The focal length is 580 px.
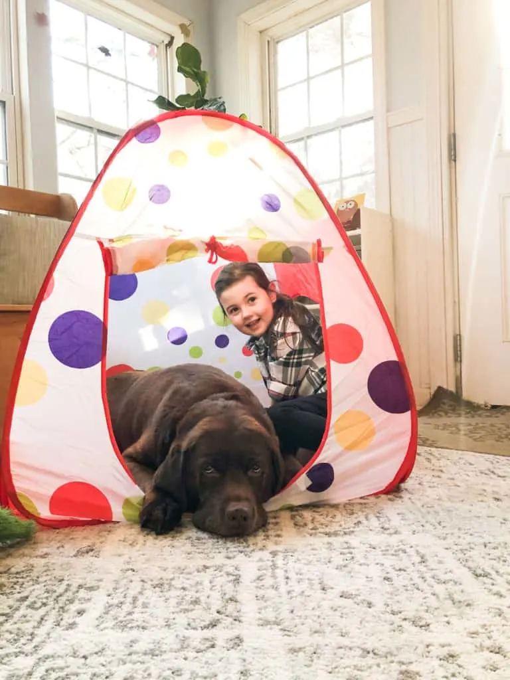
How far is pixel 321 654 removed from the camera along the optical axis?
0.64 metres

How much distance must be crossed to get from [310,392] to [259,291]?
27cm

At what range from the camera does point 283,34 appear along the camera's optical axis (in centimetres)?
310

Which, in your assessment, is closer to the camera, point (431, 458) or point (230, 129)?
point (230, 129)

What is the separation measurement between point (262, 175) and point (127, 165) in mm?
304

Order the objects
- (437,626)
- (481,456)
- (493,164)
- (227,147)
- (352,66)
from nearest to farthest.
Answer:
(437,626)
(227,147)
(481,456)
(493,164)
(352,66)

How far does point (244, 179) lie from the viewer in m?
1.32

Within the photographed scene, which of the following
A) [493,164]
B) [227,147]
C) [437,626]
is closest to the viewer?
[437,626]

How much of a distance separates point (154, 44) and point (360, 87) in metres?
1.15

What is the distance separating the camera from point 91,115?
9.10 feet

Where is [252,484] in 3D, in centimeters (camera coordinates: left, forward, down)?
(1, 110, 27)

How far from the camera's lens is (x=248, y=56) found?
10.2ft

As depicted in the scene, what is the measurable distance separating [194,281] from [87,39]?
1.89 metres

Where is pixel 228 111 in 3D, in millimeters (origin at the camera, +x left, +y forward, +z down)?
(149, 3195, -1264)

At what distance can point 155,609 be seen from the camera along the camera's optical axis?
760mm

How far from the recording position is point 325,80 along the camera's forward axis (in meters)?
2.95

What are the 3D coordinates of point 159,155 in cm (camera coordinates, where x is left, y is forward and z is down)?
(21, 129, -41)

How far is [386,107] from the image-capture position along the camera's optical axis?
2588 millimetres

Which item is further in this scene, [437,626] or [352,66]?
[352,66]

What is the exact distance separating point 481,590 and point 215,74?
311 cm

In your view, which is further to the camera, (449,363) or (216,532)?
(449,363)

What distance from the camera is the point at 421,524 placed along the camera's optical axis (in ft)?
3.48

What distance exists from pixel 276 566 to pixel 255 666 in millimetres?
280
